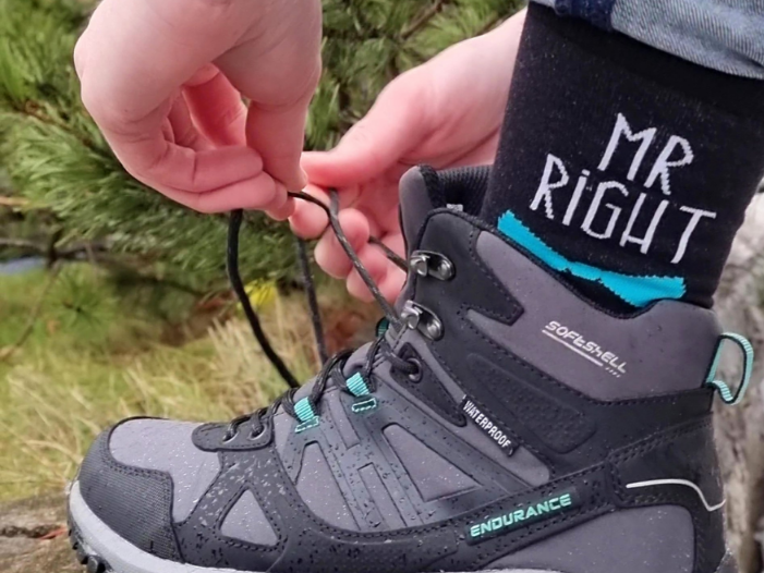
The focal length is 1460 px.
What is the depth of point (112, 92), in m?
0.59
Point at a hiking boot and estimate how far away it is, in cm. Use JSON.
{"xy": [451, 482], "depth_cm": 65.2}
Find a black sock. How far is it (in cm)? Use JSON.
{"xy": [630, 159], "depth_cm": 58.5}
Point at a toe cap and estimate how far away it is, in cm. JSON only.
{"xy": [146, 482], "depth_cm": 68.5}
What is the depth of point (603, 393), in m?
0.63
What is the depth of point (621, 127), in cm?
58.0
